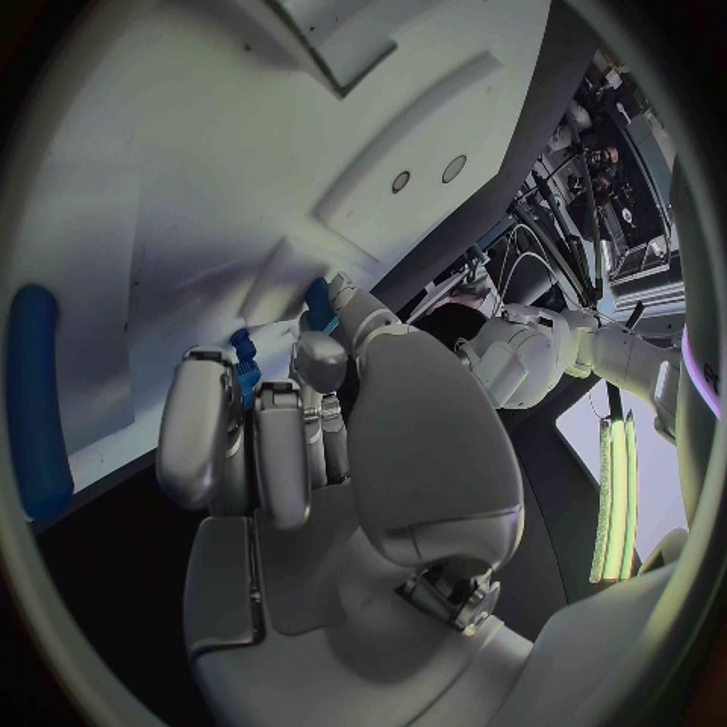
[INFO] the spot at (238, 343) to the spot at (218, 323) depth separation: 2.2 centimetres
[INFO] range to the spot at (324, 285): 12.5 centimetres
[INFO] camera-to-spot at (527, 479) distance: 144.4 centimetres
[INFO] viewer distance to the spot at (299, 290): 12.2 centimetres
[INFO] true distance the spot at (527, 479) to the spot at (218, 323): 236.7 centimetres
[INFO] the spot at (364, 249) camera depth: 13.4 centimetres
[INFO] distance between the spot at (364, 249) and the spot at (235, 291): 8.6 centimetres
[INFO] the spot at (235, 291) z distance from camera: 9.1 centimetres
